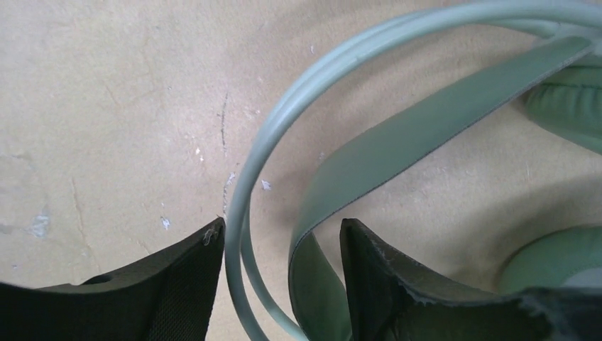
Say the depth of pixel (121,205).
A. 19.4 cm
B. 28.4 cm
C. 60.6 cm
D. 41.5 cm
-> A.
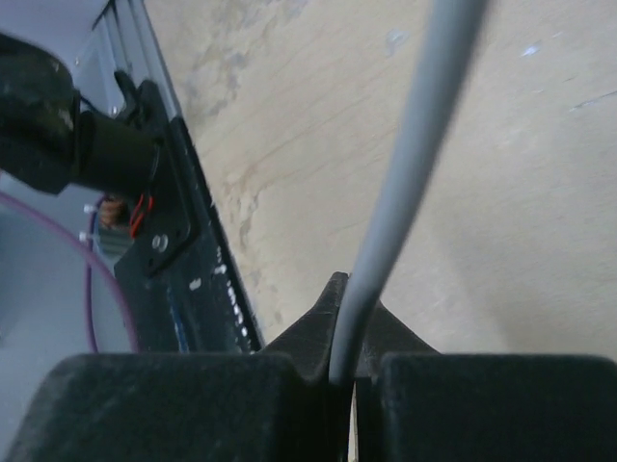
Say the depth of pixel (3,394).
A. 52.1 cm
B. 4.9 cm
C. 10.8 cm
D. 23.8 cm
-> A.
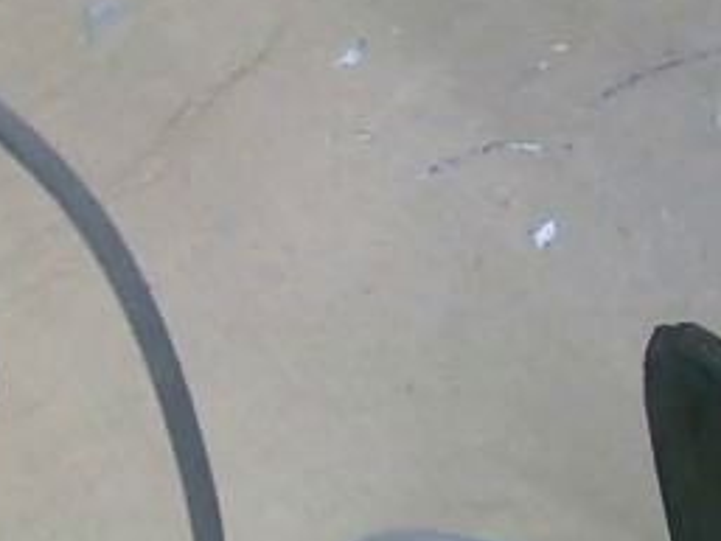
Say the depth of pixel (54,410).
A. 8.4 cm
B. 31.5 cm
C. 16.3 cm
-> B.
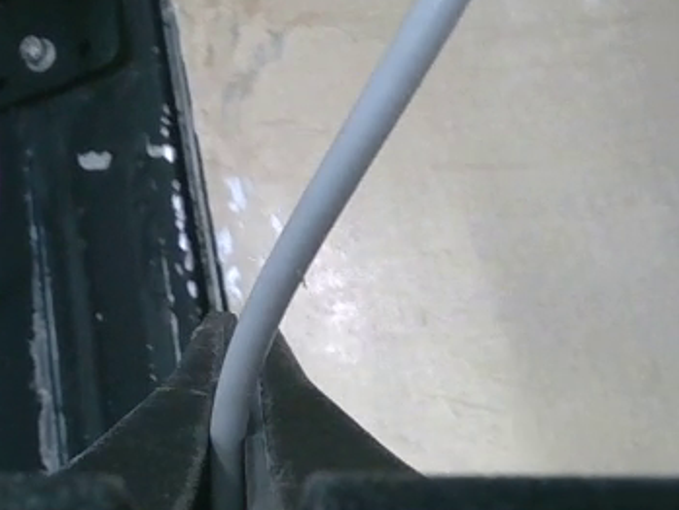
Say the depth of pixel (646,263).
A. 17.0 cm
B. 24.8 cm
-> B.
